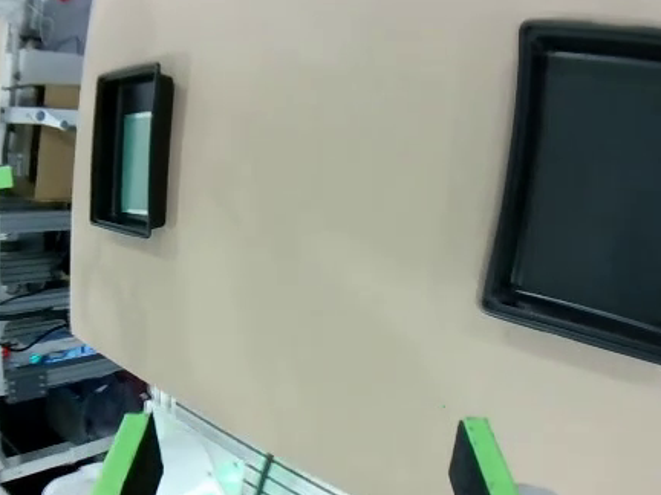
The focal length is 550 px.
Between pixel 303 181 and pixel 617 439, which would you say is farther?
pixel 303 181

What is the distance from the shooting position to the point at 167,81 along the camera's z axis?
549 millimetres

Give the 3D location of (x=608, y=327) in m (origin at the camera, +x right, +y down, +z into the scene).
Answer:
(0.170, 0.047, 0.303)

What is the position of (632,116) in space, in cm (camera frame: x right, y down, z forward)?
(19.0, -8.3, 30.1)

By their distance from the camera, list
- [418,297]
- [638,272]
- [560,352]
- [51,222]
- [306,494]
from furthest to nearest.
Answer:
[51,222], [306,494], [418,297], [560,352], [638,272]

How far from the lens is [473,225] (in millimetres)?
376

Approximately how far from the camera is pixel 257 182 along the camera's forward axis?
0.498 m

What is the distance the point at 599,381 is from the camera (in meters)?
0.325

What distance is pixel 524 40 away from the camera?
0.314m

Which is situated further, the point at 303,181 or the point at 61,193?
the point at 61,193

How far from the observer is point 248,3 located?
0.494 meters

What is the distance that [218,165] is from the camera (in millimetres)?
529

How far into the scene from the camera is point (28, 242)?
205.0 centimetres

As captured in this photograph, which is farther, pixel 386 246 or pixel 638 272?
pixel 386 246

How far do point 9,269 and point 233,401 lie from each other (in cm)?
186.3

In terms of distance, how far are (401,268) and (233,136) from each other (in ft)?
0.713

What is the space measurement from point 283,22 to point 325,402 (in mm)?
343

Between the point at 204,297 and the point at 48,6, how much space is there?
2964 millimetres

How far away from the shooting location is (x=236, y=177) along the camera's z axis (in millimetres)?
514

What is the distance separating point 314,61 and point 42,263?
6.642 ft

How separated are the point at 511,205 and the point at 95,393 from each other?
7.680 feet

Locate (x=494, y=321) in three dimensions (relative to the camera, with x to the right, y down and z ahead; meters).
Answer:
(0.116, 0.051, 0.370)

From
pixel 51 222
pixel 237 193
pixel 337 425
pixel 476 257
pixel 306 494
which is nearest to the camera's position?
pixel 476 257
